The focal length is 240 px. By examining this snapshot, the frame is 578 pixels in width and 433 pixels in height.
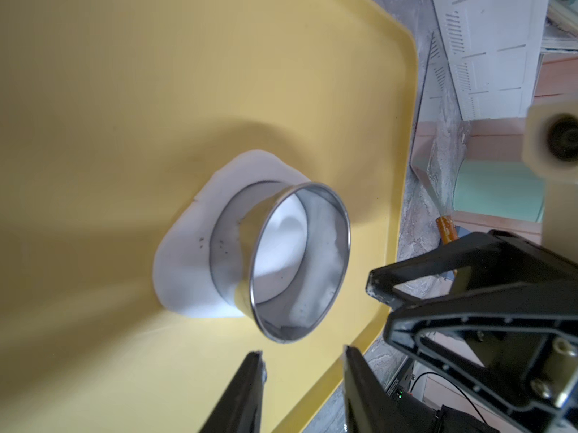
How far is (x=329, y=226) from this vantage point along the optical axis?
0.453 feet

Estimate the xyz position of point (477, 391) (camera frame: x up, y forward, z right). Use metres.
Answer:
(-0.073, 0.102, 0.084)

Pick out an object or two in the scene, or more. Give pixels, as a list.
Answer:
- steel ring cutter [292,259]

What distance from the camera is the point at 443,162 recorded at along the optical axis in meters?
0.385

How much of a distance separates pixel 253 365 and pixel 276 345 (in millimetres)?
85

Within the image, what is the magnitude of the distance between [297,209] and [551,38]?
0.362m

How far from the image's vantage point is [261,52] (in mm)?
113

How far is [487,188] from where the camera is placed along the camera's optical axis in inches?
17.52

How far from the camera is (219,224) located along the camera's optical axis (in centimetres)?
11.1

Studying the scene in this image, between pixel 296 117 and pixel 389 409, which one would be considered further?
pixel 296 117

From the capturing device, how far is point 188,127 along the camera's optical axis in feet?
0.321

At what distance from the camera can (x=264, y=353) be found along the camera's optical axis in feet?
0.505

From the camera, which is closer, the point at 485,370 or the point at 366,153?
the point at 485,370

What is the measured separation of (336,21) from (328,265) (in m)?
0.134

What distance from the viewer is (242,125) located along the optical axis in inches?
4.48

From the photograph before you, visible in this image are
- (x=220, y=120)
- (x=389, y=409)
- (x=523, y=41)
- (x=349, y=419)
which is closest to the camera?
(x=389, y=409)

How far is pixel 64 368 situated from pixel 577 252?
0.211 meters

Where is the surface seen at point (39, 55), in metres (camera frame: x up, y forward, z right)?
(0.040, 0.069, -0.066)
